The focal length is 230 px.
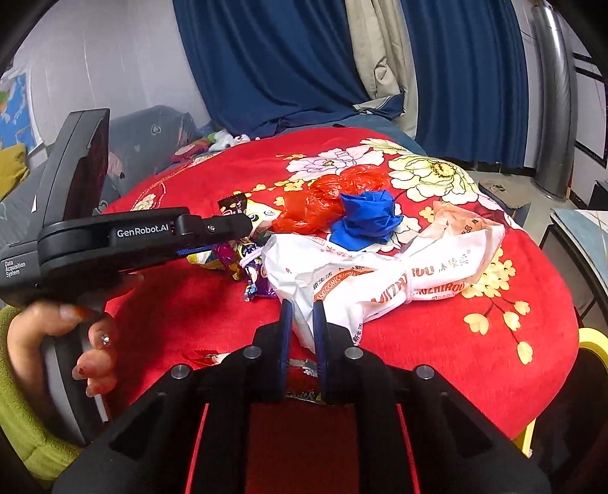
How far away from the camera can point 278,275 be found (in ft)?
0.43

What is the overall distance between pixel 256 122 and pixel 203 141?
1.339ft

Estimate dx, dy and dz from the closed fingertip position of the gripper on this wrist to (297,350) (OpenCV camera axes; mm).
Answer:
(-4, 25, 5)

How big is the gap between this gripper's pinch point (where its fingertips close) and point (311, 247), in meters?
0.04

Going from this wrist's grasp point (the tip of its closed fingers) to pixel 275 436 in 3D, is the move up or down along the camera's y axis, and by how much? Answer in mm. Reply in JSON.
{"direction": "down", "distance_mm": 67}

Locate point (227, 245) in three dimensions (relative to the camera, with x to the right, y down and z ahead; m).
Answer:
(-0.057, -0.003, 0.173)

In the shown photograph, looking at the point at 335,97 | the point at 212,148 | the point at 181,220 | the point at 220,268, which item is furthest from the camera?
the point at 335,97

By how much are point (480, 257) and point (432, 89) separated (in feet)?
5.71

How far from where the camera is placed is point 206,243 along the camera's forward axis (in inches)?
5.43

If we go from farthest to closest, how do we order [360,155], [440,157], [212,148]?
1. [440,157]
2. [212,148]
3. [360,155]

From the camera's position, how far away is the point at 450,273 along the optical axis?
132 millimetres

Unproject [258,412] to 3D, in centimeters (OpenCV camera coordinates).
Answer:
(-2.6, 9.5, 11.0)

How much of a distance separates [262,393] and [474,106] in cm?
206.1

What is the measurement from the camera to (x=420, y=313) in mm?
144

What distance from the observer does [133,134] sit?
1083 millimetres

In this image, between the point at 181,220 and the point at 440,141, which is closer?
the point at 181,220

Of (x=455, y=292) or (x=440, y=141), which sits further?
(x=440, y=141)

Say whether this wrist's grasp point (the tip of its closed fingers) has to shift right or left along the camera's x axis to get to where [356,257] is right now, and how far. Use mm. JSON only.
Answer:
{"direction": "right", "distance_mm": 30}

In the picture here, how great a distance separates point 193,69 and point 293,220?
5.887 ft

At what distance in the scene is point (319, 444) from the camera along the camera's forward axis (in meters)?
0.09

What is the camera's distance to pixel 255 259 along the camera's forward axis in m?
0.17

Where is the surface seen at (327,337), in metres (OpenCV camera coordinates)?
(0.010, 0.035, 0.088)

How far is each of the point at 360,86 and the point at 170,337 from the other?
5.543 ft

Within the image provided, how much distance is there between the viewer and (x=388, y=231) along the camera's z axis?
0.20 meters

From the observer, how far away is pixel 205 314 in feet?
0.57

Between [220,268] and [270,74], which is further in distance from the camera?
[270,74]

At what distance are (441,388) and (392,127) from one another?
1211mm
